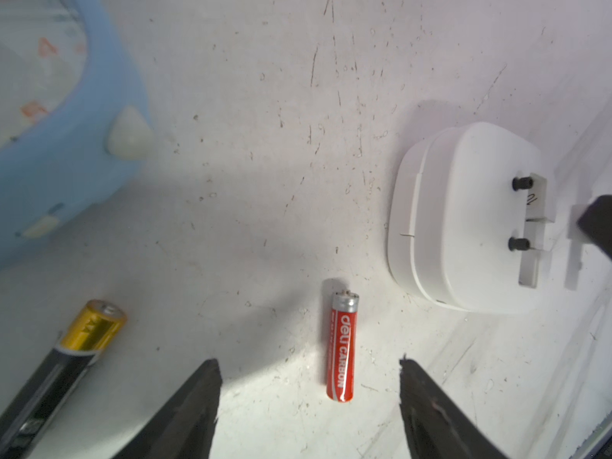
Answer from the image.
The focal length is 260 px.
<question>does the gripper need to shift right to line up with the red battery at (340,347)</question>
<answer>yes</answer>
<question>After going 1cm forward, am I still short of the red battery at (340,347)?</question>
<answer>yes</answer>
